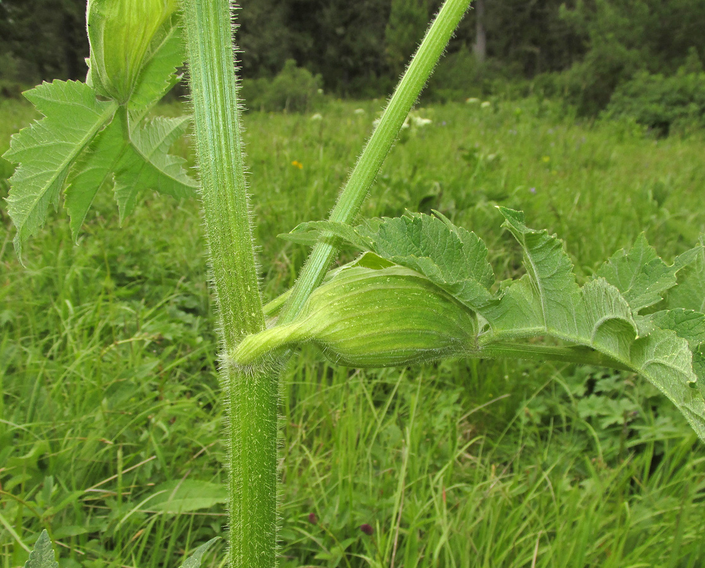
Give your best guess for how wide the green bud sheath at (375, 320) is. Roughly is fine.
The green bud sheath at (375, 320) has a width of 3 centimeters.
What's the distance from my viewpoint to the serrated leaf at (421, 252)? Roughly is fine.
From the look of it, the serrated leaf at (421, 252) is 26 centimeters from the camera.
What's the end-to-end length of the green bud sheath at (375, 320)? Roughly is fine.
End to end, the green bud sheath at (375, 320) spans about 8 centimeters.
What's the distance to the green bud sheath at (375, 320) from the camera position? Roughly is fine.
The green bud sheath at (375, 320) sits 26 centimeters from the camera.
